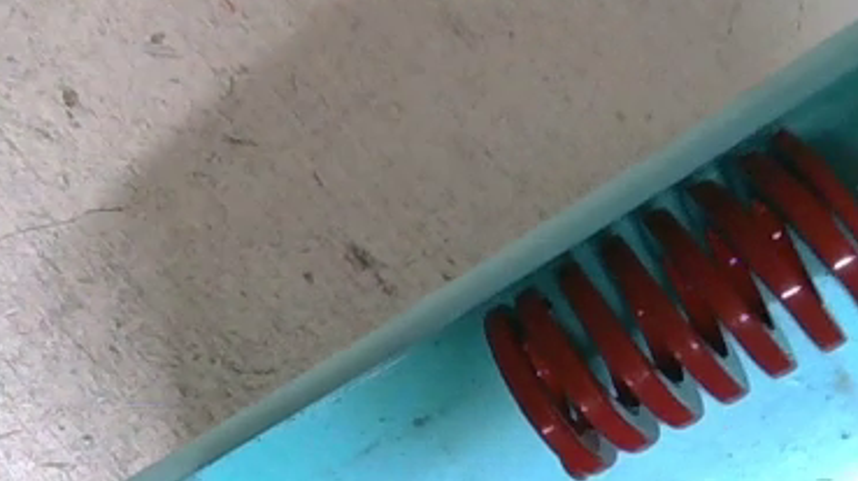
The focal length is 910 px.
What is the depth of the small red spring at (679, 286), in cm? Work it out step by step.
Actual size ≈ 2.7 cm
Edges: (640, 218), (743, 394)
Size in pixels = √((743 − 640)² + (394 − 218)²) = 204 px
Depth = focal length × actual size ÷ size in pixels = 910 × 2.7 ÷ 204 = 12.0 cm
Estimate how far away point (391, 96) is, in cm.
15.7
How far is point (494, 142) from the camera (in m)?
0.153
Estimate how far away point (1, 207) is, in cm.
18.4
